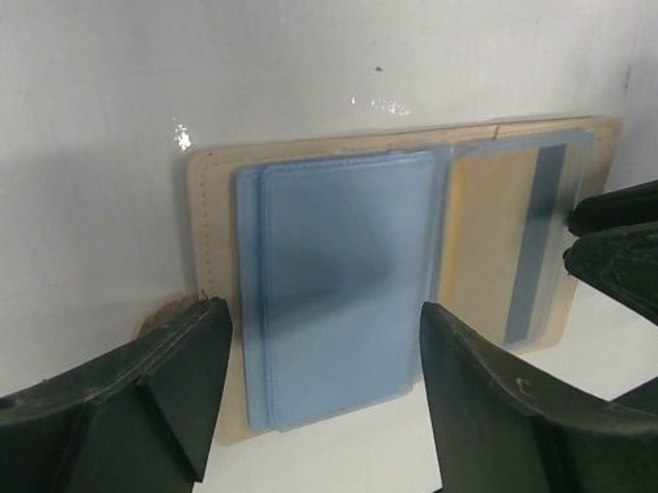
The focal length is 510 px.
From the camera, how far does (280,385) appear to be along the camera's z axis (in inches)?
6.89

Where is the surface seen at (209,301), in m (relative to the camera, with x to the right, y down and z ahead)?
(-0.032, 0.015, 0.138)

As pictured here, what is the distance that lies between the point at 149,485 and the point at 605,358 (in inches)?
10.08

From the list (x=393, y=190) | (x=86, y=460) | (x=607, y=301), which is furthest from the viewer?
(x=607, y=301)

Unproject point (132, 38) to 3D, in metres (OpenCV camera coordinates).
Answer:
(-0.045, -0.047, 0.117)

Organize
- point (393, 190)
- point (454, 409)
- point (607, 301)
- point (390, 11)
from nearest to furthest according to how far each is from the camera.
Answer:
point (454, 409) → point (390, 11) → point (393, 190) → point (607, 301)

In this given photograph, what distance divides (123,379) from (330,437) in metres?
0.13

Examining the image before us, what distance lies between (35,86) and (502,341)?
0.628 feet

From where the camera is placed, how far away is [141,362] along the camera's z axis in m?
0.09

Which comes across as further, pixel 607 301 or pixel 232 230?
pixel 607 301

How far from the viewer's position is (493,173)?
0.578 ft

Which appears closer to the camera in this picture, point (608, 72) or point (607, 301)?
point (608, 72)

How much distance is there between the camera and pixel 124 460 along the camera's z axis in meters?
0.08

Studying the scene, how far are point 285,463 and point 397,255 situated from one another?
95mm

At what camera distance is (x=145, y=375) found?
0.287 feet

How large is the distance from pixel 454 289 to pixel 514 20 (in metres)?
0.09

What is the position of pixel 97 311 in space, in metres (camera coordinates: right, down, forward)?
(-0.064, 0.018, 0.141)

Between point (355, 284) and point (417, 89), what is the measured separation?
0.211 feet

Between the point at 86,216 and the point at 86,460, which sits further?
the point at 86,216

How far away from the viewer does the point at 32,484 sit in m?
0.06

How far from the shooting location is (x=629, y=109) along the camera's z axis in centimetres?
19.4

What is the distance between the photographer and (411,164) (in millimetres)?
160

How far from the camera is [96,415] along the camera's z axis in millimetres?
69
